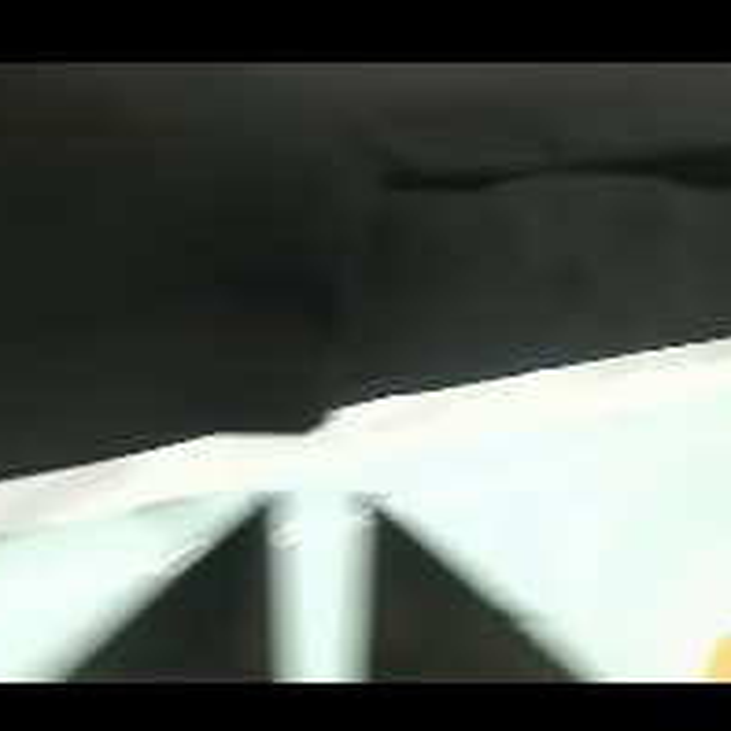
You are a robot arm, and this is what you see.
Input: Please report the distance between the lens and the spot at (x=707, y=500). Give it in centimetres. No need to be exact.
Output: 42 centimetres
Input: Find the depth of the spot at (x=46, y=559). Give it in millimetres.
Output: 260 millimetres
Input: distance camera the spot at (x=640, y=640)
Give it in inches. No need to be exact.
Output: 15 inches
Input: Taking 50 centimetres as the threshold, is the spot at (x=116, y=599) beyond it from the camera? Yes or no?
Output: no
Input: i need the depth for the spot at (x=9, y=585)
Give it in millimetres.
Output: 254 millimetres
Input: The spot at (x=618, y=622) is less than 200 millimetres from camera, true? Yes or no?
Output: no
